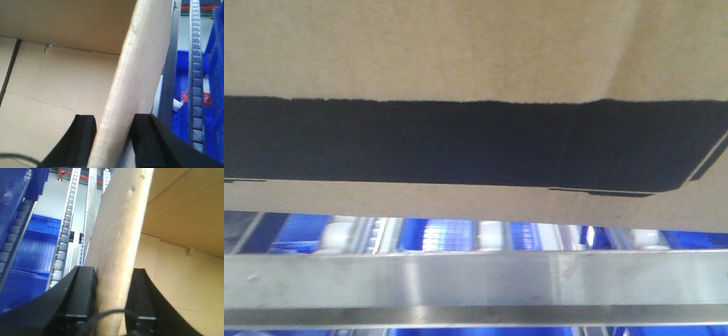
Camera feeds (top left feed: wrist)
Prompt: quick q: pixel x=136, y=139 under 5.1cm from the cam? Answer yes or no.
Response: No

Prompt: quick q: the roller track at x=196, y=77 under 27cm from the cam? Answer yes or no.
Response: No

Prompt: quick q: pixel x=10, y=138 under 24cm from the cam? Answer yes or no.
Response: No

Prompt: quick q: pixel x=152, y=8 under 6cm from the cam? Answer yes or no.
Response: No

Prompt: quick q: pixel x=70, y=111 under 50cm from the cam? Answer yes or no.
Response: Yes

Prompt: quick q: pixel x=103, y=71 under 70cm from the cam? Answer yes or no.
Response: Yes

